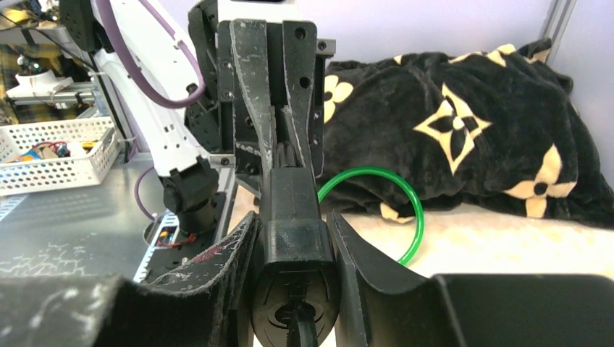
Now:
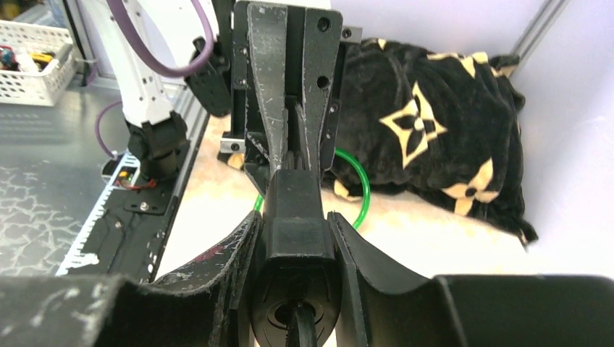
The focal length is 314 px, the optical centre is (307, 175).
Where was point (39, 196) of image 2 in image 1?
[86, 267]
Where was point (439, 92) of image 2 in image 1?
[472, 87]
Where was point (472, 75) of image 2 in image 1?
[503, 65]
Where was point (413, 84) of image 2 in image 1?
[441, 86]
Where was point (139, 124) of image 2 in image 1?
[168, 173]
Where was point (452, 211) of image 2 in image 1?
[524, 215]
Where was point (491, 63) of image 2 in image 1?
[521, 52]
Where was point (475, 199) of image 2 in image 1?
[548, 196]
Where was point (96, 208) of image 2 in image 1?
[139, 271]
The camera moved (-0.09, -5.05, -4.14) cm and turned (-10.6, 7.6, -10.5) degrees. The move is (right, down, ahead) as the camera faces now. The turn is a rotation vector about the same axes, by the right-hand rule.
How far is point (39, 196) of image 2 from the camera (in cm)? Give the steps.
In image 1: (86, 267)
Lens distortion: small
With the camera's turn undone = (86, 267) rotated by (10.6, -7.6, 10.5) degrees = (15, 165)
Shift in y = 165 - 196 = -31 px
Pixels from centre = 165 - 175 = -10 px
Depth = (focal length * move down - pixels from centre * move ahead) / shift = (314 * (-5.05) - (-10) * (-4.14)) / (-31) = (-1585.7 - 41.4) / (-31) = -1627.1 / (-31) = 52.5 cm
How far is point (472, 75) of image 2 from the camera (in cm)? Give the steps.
In image 1: (503, 65)
Lens distortion: small
With the camera's turn undone = (503, 65) rotated by (10.6, -7.6, 10.5) degrees = (482, 42)
Shift in y = 42 - 75 = -33 px
Pixels from centre = 42 - 175 = -133 px
Depth = (focal length * move down - pixels from centre * move ahead) / shift = (314 * (-5.05) - (-133) * (-4.14)) / (-33) = (-1585.7 - 550.62) / (-33) = -2136.32 / (-33) = 64.7 cm
